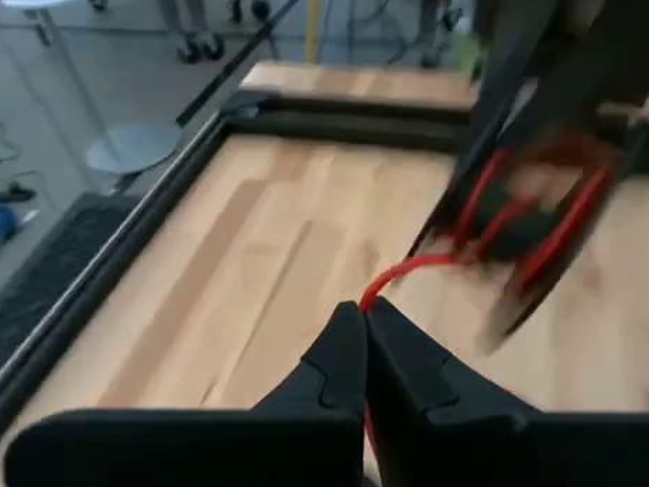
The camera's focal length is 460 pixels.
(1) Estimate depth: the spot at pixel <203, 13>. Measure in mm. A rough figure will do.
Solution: 2291 mm
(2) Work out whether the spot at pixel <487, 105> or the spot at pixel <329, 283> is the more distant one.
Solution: the spot at pixel <329, 283>
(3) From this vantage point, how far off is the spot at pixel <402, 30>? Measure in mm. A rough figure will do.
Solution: 2137 mm
